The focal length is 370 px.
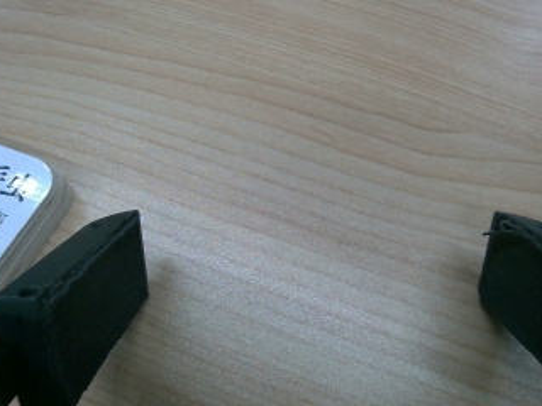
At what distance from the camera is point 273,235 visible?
0.10 m

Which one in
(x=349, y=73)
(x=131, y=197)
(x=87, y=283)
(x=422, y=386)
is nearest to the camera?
(x=87, y=283)

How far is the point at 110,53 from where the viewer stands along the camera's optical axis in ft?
0.46

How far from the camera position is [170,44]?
0.14 metres

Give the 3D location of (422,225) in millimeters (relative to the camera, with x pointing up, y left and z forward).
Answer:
(-7, -44, 105)

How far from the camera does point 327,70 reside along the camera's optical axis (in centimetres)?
13.4

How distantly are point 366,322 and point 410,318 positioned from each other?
11 millimetres

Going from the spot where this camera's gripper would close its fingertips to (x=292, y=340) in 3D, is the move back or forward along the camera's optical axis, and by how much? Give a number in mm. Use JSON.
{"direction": "back", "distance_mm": 20}

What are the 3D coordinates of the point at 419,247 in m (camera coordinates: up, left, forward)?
(-0.013, -0.042, 0.102)

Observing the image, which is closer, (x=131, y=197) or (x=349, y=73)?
(x=131, y=197)

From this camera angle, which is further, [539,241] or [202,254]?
[202,254]

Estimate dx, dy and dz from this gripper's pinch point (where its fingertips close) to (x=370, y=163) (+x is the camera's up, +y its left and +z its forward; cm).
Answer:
(1.9, -2.0, 0.3)

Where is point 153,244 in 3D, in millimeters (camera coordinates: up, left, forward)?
(-12, 33, 105)

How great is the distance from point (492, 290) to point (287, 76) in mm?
94

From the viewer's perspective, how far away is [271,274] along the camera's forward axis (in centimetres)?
10.0

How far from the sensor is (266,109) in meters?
0.13

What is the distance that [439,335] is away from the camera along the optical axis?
0.09m

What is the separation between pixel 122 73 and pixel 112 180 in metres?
0.05

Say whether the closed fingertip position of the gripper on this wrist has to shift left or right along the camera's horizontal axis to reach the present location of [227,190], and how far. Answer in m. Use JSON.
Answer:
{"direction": "left", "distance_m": 0.024}

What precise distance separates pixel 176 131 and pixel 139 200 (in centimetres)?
2.7

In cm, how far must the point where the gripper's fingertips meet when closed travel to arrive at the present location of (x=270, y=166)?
2.1

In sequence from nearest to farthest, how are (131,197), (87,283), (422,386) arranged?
(87,283)
(422,386)
(131,197)

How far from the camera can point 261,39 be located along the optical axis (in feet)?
0.47

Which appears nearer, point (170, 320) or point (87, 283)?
point (87, 283)

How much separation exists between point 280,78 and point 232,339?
89 mm

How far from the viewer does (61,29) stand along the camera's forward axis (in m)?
0.15

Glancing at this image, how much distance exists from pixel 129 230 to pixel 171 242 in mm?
28
